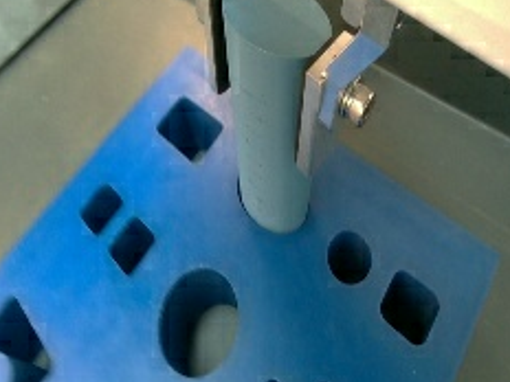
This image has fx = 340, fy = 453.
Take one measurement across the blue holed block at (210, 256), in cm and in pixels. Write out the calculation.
Physical size: about 28.3 cm
Opposite edges: (5, 256), (495, 256)
Size in pixels = 495 - 5 = 490 px
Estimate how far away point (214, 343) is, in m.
0.221
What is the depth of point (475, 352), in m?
0.198
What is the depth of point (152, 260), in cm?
20.0
